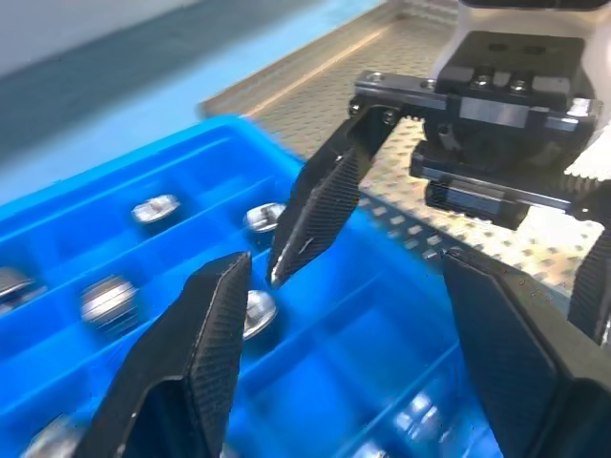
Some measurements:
Depth-wise, of the spot at pixel column 503, row 293 and the spot at pixel column 524, row 247, the nearer is the spot at pixel column 503, row 293.
The estimated depth of the spot at pixel column 374, row 440 from the camera is 6.8 in.
Measured point to point, the spot at pixel column 287, row 433 and the spot at pixel column 503, row 293 are 5.9 in apart.
